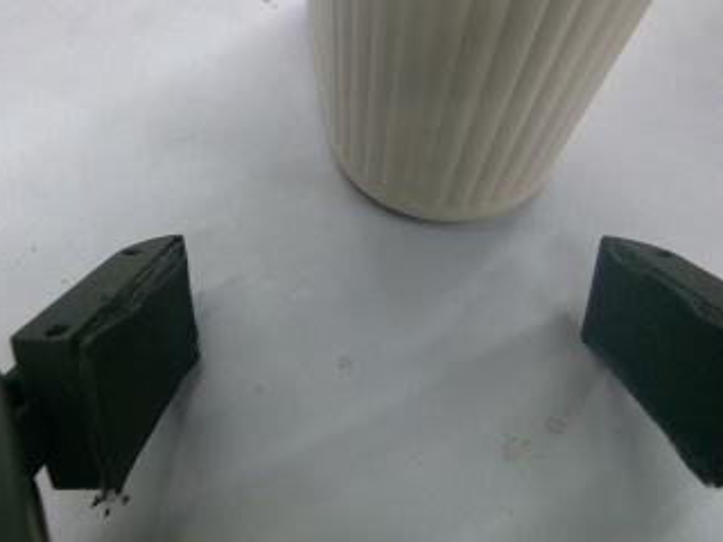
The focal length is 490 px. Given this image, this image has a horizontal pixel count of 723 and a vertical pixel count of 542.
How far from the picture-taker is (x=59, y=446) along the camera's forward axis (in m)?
0.063

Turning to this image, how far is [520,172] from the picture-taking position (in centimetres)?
10.3

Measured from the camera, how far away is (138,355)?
72 millimetres

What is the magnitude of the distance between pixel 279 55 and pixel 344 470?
11.1 cm

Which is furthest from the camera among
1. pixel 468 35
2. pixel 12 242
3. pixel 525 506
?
pixel 12 242

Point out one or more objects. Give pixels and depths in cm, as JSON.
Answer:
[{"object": "cream ribbed bottle", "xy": [468, 102], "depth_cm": 8.3}]

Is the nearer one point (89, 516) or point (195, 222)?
point (89, 516)

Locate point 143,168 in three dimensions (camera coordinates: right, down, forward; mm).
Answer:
(-54, -25, 121)

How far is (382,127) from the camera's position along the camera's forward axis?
0.094 meters

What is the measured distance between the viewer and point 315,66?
0.449 ft

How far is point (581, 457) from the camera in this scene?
3.73 inches

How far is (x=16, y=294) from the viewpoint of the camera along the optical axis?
0.346ft

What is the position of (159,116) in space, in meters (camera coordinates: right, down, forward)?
(-0.053, -0.040, 0.128)

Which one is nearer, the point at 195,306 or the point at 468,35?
the point at 468,35

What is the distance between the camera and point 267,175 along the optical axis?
12.1 cm

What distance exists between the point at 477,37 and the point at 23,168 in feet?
0.366

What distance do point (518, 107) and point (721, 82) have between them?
97 millimetres
